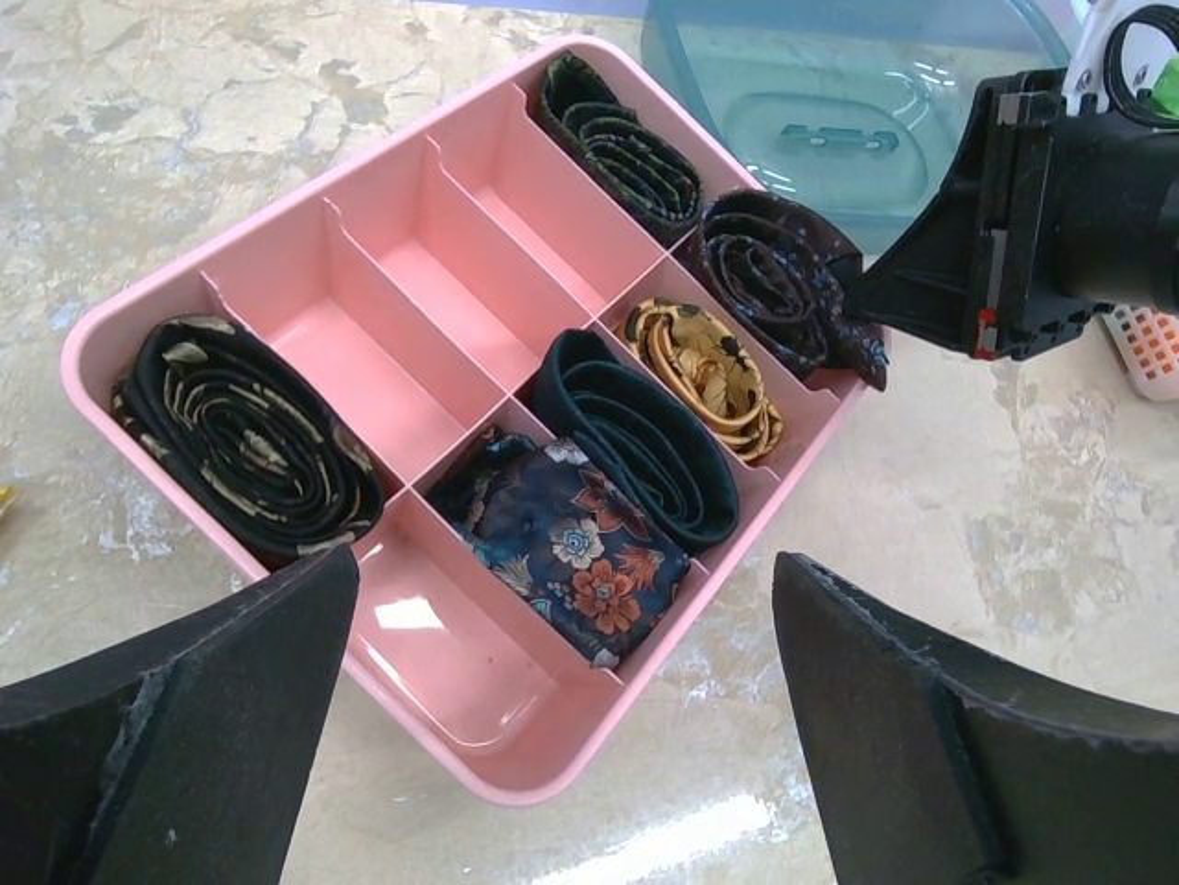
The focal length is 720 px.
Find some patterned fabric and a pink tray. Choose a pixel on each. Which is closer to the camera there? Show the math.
Patterned fabric: at (210, 401), depth ≈ 27.6 cm
Pink tray: at (345, 275), depth ≈ 34.0 cm
Depths: 27.6 < 34.0
Closer: patterned fabric
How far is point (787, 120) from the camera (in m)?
0.526
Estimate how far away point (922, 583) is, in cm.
43.5
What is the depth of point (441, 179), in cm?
34.4
